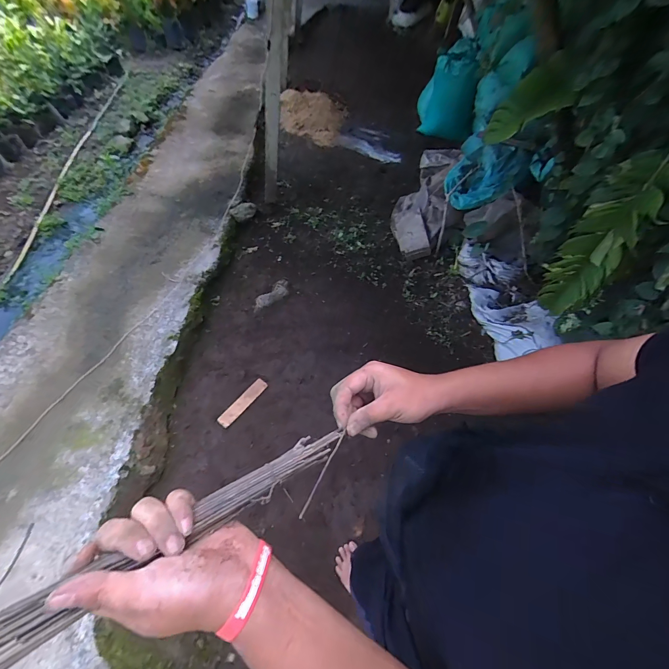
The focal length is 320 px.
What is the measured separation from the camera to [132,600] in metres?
0.215

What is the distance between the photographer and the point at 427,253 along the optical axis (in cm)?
207.2

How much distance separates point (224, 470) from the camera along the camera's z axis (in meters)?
1.430

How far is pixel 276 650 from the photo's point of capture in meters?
0.230

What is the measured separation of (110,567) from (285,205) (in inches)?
101.79

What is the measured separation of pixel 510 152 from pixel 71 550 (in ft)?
9.201

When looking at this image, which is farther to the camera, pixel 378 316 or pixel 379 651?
pixel 378 316

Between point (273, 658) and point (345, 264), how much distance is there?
200.1 centimetres

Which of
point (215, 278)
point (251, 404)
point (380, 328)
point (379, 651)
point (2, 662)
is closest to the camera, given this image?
point (2, 662)

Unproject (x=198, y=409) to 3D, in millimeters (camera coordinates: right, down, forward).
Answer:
(-645, 358, 1507)

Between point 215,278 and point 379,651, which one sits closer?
point 379,651

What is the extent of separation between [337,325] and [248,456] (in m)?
0.825

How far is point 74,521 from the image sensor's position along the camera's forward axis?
3.810ft

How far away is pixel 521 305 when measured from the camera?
5.612 ft

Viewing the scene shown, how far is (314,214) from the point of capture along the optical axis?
8.086 ft

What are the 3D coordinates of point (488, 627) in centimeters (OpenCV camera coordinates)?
(17.9, 34.1, 36.8)

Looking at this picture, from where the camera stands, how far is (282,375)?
161.0 centimetres

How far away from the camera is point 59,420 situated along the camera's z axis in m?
1.391

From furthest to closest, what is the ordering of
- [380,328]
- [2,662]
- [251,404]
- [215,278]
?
[215,278] > [380,328] > [251,404] > [2,662]

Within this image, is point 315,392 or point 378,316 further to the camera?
point 378,316

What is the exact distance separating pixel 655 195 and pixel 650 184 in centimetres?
3.9

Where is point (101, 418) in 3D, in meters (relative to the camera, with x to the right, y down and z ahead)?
(-1.029, 0.373, 1.401)

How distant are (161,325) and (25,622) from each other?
1.650 metres
